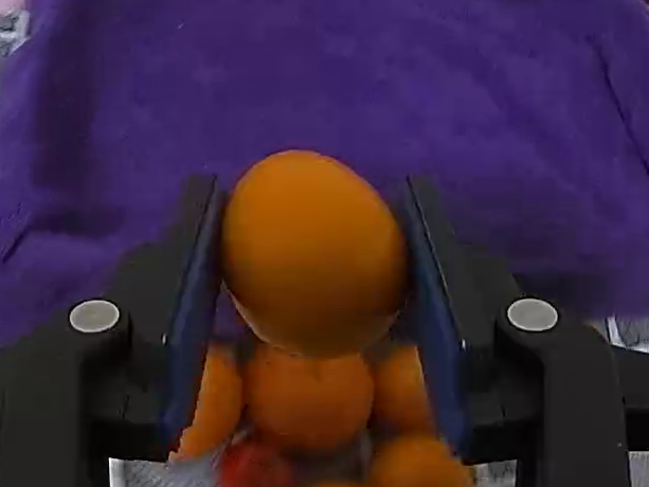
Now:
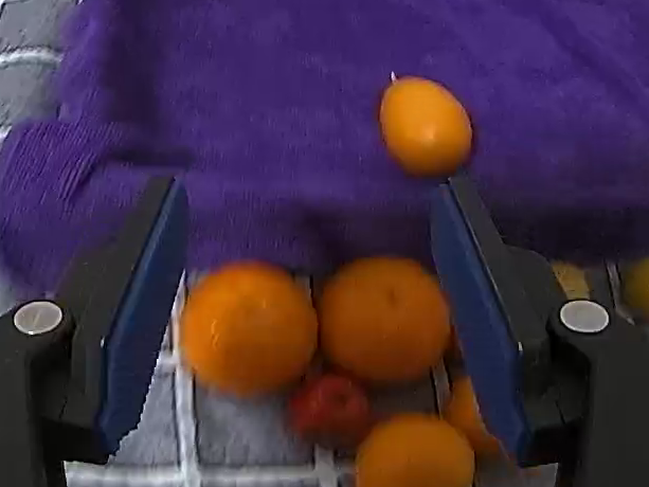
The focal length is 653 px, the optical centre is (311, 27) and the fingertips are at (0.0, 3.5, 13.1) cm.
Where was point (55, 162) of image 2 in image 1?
out of view
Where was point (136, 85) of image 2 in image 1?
[67, 141]
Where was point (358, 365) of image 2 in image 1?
[282, 435]
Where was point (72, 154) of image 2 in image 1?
[3, 212]
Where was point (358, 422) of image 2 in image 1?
out of view
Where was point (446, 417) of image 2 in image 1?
[369, 483]
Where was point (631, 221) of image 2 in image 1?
[563, 284]
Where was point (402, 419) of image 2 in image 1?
[325, 486]
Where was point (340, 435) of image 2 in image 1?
out of view
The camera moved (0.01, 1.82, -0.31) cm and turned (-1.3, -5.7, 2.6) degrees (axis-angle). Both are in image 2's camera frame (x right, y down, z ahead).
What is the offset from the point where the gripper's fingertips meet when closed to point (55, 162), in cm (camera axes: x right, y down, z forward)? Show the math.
Match in image 1: out of view, so can't triangulate
Depth by eye: about 17.7 cm
Right of the camera: about -7.4 cm
Down from the camera: about 3.9 cm
Offset = (right, down, depth) - fingertips = (-7.4, 3.9, 17.7) - (0.0, 3.5, 13.1) = (-7.4, 0.4, 4.6) cm
If I closed now, would that point be between the fingertips? no
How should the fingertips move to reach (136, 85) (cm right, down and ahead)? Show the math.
Match in image 1: (67, 141)
Lens distortion: too large to triangulate
Depth by eye: about 22.7 cm
Right of the camera: about -6.3 cm
Down from the camera: about 2.1 cm
Offset = (right, down, depth) - fingertips = (-6.3, 2.1, 22.7) - (0.0, 3.5, 13.1) = (-6.3, -1.4, 9.6) cm
If I closed now, would that point be between the fingertips? no
